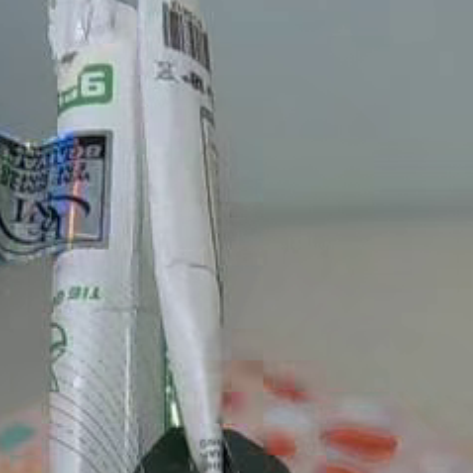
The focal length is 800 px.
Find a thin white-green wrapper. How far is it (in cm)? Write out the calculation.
Pixel: (103, 335)
Opposite edges: (51, 412), (164, 414)
Span in the image = sqrt((164 - 51)^2 + (414 - 412)^2) = 113 px
Actual span: about 1.8 cm
Depth = focal length * actual span / span in the image = 800 * 1.8 / 113 = 12.7 cm
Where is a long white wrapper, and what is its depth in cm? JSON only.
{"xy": [179, 103], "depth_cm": 13.9}
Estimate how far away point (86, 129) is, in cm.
14.3
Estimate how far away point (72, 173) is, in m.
0.14
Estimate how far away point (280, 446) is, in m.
0.39
